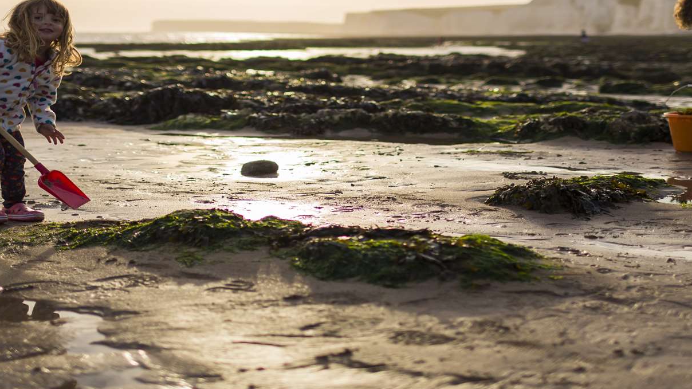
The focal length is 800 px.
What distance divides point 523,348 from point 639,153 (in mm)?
5477

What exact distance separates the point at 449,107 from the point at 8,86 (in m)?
7.75

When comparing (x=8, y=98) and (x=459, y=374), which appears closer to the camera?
(x=459, y=374)

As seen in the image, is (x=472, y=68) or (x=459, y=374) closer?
(x=459, y=374)

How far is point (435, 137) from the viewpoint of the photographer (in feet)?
29.7

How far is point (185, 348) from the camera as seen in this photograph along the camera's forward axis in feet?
8.58

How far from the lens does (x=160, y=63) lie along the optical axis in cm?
2857

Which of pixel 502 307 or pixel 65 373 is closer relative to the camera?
pixel 65 373

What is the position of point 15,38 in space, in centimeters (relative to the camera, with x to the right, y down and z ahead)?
(-187, -88, 443)

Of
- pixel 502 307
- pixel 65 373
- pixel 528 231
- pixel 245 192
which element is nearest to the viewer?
pixel 65 373

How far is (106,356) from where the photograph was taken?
8.41 ft

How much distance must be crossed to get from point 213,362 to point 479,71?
825 inches

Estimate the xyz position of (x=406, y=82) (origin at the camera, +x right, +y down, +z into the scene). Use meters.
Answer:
(1.41, -2.62, 18.77)

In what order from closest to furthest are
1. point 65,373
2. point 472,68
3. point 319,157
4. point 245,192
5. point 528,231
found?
point 65,373 < point 528,231 < point 245,192 < point 319,157 < point 472,68

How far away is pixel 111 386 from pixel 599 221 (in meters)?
2.99

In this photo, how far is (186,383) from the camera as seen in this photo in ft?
7.78

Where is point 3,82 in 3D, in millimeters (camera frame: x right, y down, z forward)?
(-1963, -643, 4507)

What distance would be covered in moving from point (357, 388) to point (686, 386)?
3.08 feet

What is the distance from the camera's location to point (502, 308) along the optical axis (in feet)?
9.84

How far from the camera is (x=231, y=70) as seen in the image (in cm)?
2380

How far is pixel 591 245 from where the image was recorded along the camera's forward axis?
394 centimetres

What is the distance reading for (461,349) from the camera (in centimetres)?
262

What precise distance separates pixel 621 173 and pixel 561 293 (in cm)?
299
